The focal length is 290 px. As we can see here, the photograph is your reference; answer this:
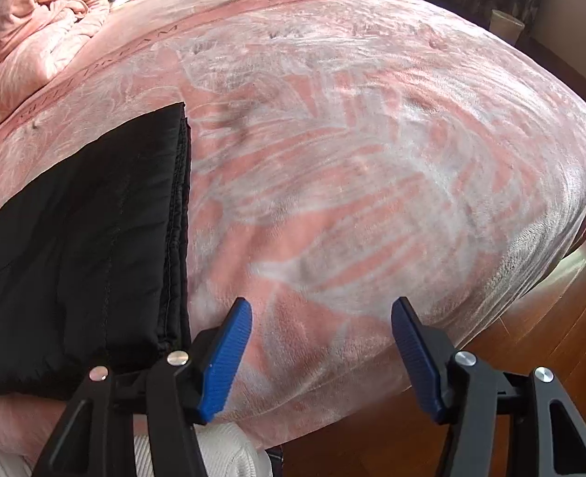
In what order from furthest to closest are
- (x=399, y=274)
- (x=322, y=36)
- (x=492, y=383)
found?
(x=322, y=36) → (x=399, y=274) → (x=492, y=383)

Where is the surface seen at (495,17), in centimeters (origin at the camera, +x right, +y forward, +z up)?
(121.0, 102.6, 138.5)

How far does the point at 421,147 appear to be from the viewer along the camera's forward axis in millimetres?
173

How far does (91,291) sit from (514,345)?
2.522ft

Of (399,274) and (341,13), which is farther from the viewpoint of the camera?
(341,13)

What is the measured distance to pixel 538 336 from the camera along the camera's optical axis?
1.612 ft

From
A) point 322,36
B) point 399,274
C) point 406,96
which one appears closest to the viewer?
point 399,274

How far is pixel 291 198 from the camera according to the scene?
0.524 ft

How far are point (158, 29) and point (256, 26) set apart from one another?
25.1cm

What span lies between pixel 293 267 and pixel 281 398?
0.070 m

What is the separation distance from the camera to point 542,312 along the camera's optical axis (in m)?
0.519

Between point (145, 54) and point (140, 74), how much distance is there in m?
0.078

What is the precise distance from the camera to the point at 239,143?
0.196 meters

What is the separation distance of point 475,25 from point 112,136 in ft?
2.019

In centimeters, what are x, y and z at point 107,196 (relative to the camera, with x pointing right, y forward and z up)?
(-10.5, 13.6, 2.3)

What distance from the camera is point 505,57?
0.271m

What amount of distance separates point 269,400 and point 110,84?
425mm

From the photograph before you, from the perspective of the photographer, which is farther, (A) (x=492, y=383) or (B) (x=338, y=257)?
(B) (x=338, y=257)

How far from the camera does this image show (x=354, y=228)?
0.145 meters

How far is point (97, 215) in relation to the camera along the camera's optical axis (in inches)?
5.02

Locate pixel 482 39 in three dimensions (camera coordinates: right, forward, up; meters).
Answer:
(0.302, 0.306, 0.330)

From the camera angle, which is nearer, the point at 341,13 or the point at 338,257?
the point at 338,257

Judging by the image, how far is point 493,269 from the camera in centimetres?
14.8
